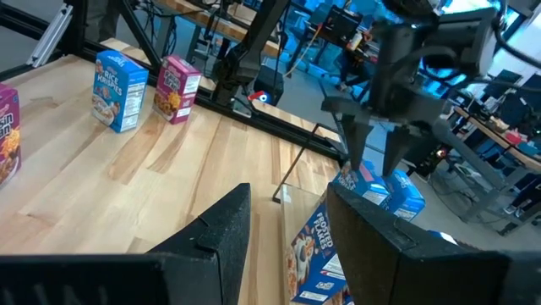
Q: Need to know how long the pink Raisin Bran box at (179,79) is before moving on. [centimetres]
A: 12.8
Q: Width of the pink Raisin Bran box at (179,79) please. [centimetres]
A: 8.0
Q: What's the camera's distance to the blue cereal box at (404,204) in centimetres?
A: 40.8
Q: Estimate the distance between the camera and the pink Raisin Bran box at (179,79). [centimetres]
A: 53.8
